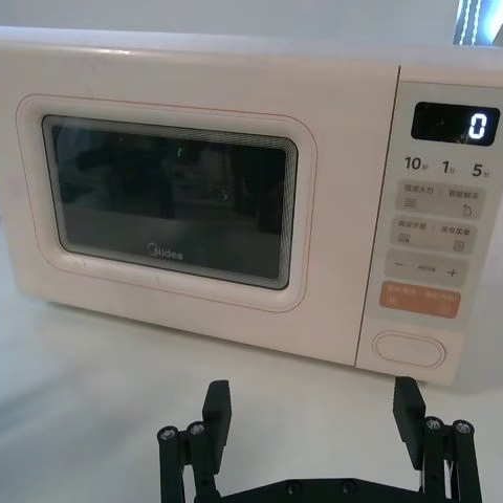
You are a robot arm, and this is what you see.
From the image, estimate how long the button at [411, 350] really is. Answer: 57 millimetres
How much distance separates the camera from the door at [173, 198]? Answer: 335 millimetres
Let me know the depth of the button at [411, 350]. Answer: 330 millimetres
